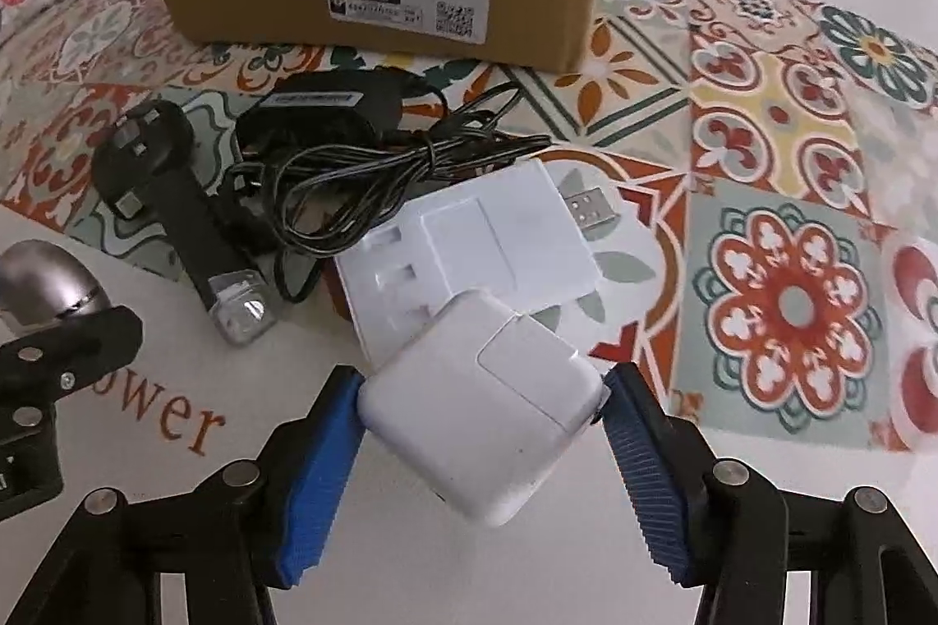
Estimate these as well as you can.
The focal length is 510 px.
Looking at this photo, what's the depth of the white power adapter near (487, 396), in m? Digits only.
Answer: 0.104
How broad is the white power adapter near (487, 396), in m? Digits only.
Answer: 0.040
